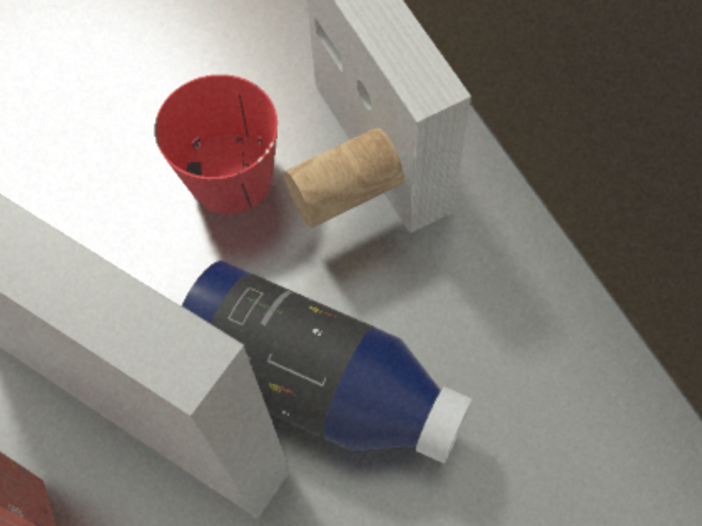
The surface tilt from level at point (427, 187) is 90 degrees.
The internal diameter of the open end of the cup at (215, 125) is 5.5cm.
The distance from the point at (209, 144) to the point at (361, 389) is 17.3cm.
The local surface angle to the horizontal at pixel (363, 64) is 90 degrees.
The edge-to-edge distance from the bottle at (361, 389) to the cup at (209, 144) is 3.7cm.
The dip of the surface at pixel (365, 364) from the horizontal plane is 4 degrees.
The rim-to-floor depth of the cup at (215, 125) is 3.9cm.
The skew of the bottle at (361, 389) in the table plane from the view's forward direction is 61 degrees.
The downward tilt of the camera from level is 64 degrees.
